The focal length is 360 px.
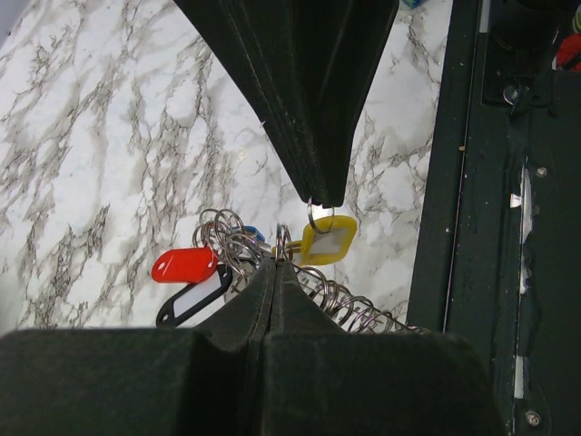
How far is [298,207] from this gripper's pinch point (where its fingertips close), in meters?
0.262

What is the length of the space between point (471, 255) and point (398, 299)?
0.290 feet

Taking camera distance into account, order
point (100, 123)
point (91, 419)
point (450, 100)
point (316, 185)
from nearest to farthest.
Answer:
point (91, 419), point (316, 185), point (450, 100), point (100, 123)

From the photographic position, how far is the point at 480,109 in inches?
16.33

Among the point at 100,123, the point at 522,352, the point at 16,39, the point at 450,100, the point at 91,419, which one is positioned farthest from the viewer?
the point at 16,39

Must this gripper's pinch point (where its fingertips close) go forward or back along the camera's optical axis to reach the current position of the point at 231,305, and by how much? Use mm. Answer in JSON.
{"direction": "back", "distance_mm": 54}

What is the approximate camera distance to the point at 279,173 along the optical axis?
427 millimetres

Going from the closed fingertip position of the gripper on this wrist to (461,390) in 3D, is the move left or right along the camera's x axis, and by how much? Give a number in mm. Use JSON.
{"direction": "right", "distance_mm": 21}

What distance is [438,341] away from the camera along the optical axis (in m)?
0.033

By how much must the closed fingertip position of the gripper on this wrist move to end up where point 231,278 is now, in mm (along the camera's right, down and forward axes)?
(-25, 10, 32)

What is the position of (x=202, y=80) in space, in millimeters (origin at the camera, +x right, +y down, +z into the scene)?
(-126, -199, 497)

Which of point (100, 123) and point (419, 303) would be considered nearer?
point (419, 303)

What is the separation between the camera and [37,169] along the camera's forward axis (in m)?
0.491

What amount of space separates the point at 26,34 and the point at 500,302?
0.803 meters

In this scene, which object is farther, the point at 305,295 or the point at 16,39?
the point at 16,39

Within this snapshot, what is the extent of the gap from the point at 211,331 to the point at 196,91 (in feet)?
1.572

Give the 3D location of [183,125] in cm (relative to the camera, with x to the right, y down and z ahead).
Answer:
(-14.6, -12.9, 47.5)

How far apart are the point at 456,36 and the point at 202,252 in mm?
453

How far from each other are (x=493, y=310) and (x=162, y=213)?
0.377 meters

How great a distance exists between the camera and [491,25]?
43.9 centimetres

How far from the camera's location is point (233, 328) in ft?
0.256

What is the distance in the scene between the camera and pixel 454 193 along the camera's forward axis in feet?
1.273

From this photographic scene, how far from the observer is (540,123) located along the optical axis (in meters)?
0.394

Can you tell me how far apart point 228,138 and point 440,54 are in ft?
0.957

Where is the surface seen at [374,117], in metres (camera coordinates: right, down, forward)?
(0.099, -0.128, 0.433)

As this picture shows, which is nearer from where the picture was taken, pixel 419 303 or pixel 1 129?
pixel 419 303

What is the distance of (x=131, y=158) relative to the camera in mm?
471
